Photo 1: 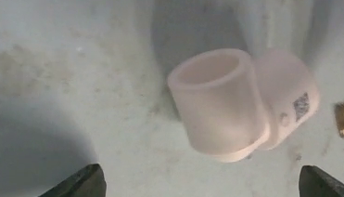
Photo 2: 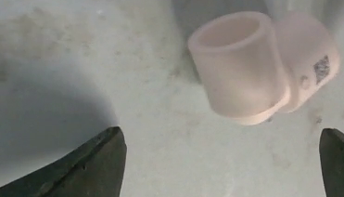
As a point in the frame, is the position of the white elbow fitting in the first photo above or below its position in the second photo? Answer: Below
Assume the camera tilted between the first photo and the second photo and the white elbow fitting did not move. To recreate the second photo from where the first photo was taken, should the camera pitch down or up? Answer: Down
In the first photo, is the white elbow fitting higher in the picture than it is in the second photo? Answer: No
